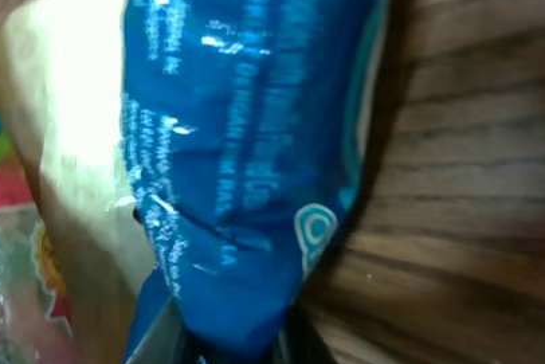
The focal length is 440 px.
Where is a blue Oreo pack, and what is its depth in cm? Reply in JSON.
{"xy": [257, 2], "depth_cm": 6.0}
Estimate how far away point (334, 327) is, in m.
0.101
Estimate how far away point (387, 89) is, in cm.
8.5
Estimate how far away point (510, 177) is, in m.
0.072
